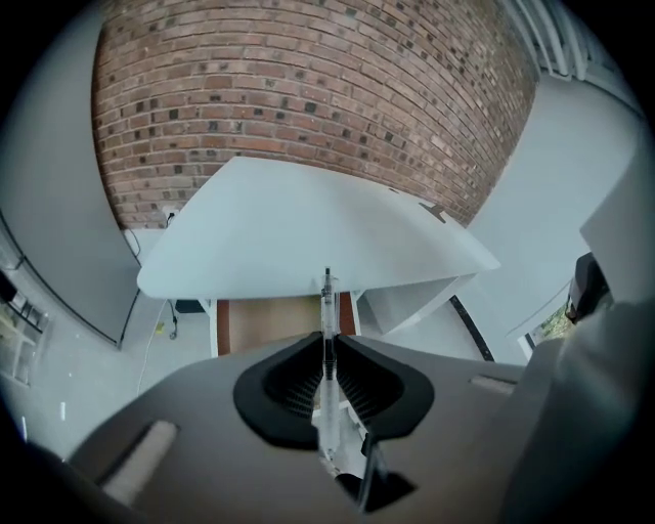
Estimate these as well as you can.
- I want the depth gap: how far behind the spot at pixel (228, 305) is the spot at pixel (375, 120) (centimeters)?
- 19.4 cm.
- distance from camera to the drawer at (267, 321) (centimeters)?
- 35.9 cm.
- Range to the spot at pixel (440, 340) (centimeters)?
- 103.7 cm.
